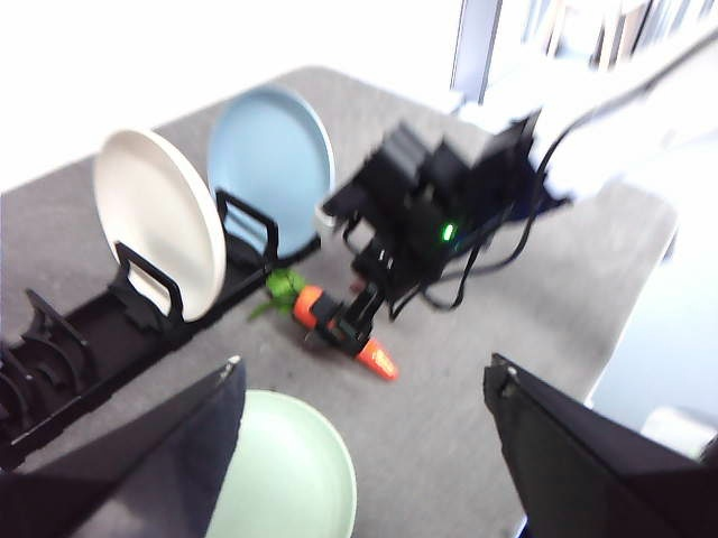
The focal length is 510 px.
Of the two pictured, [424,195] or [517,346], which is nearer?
[424,195]

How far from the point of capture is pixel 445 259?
1.406 feet

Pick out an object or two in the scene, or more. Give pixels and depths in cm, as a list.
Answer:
- carrot [376, 361]: 54.1 cm

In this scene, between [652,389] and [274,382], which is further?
[652,389]

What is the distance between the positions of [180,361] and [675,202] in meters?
0.761

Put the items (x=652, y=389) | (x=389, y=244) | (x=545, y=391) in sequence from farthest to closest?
(x=652, y=389), (x=389, y=244), (x=545, y=391)

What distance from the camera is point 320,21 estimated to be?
44.23 inches

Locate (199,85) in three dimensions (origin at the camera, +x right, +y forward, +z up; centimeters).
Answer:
(-31.0, 94.6, 34.1)

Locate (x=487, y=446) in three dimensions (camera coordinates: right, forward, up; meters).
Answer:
(0.115, 0.491, -0.170)

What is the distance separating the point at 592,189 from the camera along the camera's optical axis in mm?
369

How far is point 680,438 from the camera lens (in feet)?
1.623

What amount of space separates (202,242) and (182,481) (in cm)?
44.1

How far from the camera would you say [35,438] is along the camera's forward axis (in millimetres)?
461

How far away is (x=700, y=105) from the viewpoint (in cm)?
32.3

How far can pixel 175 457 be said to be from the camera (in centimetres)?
9.2

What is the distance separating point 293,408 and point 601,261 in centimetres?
46.6

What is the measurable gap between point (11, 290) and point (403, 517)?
1.714 feet

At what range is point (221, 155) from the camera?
2.154 feet
